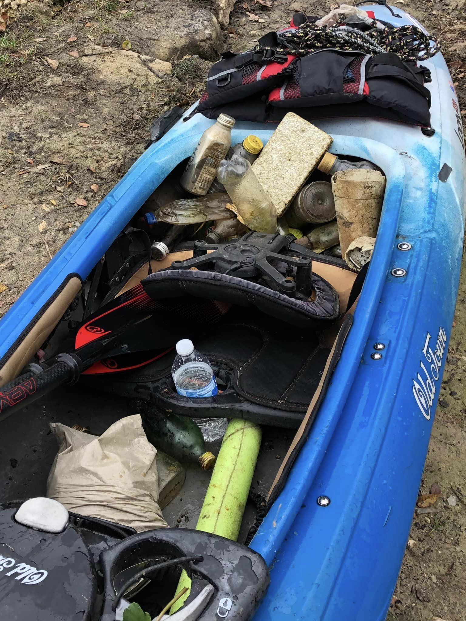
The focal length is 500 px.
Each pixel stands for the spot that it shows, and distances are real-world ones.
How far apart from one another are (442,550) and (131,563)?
60.3 inches

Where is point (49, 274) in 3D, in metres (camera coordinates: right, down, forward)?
(-0.74, -0.15, 2.01)

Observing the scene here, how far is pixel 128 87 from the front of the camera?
16.1 feet

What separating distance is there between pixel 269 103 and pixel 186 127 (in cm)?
48

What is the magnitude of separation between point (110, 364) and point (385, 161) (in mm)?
1581

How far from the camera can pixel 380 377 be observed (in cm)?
154

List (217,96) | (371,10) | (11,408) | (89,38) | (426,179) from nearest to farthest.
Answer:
(11,408)
(426,179)
(217,96)
(371,10)
(89,38)

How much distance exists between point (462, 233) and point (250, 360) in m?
1.16

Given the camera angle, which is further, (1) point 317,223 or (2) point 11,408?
(1) point 317,223

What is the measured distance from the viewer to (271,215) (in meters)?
2.50

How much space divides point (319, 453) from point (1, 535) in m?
0.79

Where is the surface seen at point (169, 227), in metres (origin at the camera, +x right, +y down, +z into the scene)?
(-0.34, -0.44, 2.69)

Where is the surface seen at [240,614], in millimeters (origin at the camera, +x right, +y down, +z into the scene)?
(15, 617, 1017)

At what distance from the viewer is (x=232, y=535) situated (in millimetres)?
1484

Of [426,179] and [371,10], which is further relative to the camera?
[371,10]

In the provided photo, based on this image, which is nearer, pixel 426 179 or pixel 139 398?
pixel 139 398

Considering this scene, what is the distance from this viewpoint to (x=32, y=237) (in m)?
3.80

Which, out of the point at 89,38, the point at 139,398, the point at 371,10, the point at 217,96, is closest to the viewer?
the point at 139,398

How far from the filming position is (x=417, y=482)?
57.6 inches

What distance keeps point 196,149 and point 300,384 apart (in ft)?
4.88

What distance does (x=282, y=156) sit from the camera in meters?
2.57

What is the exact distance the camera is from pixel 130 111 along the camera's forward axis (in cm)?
472

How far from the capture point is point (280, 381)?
181 cm
